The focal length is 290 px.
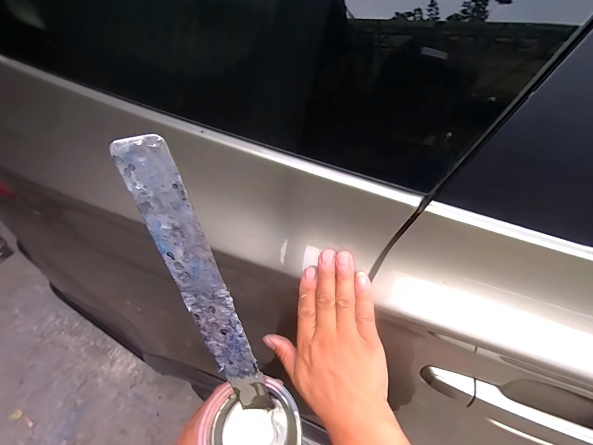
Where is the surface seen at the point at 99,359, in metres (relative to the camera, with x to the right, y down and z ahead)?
(-0.919, 0.639, 1.333)

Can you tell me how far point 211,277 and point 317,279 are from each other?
0.412ft

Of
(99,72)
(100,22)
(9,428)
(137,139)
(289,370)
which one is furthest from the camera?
(9,428)

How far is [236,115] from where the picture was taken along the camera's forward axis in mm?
866

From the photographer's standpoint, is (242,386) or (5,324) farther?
(5,324)

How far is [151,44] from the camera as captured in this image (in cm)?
68.9

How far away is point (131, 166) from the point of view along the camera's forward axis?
159 mm

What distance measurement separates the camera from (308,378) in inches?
10.84

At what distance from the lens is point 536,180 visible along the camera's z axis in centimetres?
23.2

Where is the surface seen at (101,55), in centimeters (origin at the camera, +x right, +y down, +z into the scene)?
(-38.9, -33.3, 57.2)

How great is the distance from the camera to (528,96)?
0.202 m

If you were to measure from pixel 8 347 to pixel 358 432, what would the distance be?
1.804m

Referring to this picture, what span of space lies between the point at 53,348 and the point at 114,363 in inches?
11.60

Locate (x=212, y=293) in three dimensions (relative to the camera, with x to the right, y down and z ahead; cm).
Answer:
(-6.0, 5.1, 20.4)

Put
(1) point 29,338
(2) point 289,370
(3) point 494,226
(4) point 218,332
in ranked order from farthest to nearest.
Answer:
(1) point 29,338 → (2) point 289,370 → (3) point 494,226 → (4) point 218,332

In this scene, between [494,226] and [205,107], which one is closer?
[494,226]

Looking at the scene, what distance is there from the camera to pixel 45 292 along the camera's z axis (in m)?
1.427

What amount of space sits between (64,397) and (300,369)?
1.511 m

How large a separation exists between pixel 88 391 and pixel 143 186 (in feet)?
5.137

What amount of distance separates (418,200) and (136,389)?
1487 mm

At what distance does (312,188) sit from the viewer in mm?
304

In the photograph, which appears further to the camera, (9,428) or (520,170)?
(9,428)

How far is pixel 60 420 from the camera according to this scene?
1182 millimetres
